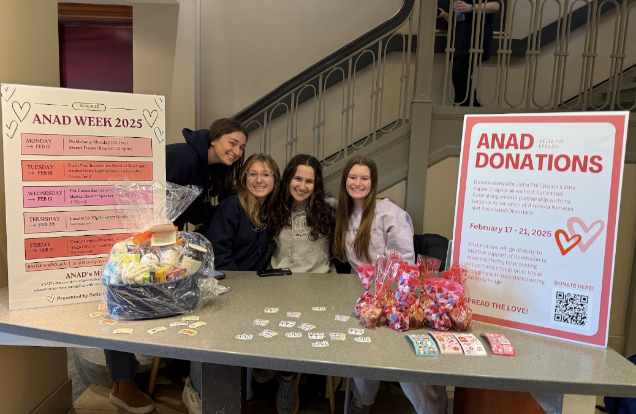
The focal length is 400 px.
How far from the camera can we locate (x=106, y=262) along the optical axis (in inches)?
52.0

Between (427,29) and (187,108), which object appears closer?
(427,29)

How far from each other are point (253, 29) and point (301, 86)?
5.20 feet

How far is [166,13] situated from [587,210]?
405 cm

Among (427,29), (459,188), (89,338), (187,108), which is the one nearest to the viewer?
(89,338)

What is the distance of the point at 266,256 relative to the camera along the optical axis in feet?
7.43

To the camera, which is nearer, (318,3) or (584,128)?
(584,128)

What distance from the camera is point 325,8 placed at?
461cm

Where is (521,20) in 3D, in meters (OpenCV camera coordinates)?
(2.25, -2.07, 4.41)

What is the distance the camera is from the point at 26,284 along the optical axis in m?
1.29

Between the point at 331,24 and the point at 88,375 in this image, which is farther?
the point at 331,24

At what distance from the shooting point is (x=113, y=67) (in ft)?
15.6

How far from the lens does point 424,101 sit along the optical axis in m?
3.04

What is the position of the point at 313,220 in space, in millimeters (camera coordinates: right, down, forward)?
(-26, 77, 2225)

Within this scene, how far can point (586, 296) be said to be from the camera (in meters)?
1.17

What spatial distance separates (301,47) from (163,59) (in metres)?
1.58

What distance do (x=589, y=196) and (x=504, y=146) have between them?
282mm

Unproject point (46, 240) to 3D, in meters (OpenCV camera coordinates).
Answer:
(-0.90, 0.11, 1.31)

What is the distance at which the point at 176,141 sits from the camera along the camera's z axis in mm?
4102

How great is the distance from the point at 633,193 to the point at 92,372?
394 cm

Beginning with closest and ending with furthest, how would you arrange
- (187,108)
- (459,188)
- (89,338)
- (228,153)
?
(89,338)
(459,188)
(228,153)
(187,108)

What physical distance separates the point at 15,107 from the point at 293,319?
110cm

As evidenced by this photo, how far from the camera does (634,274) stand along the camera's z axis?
9.86 ft
